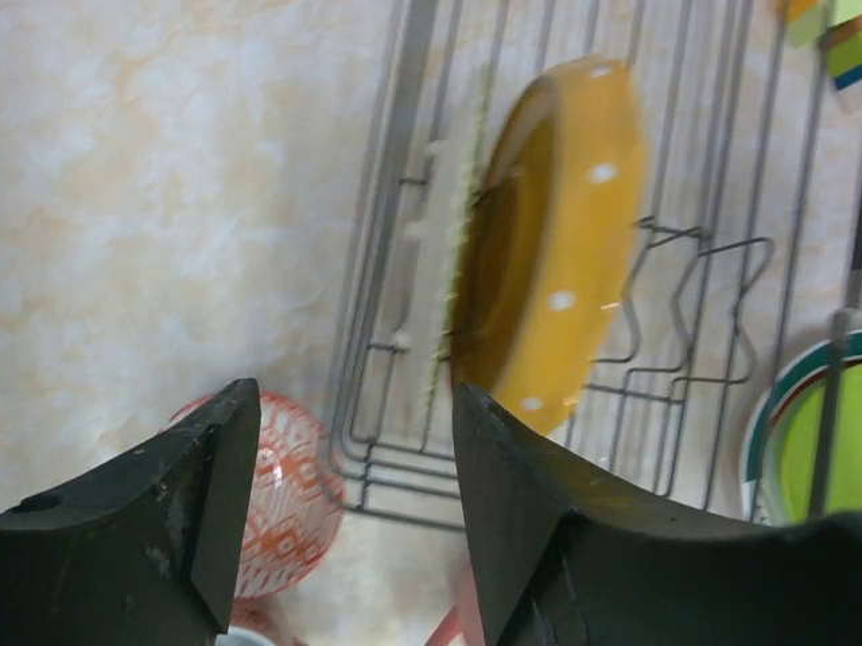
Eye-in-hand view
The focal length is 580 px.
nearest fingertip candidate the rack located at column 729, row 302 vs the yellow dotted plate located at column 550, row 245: the yellow dotted plate
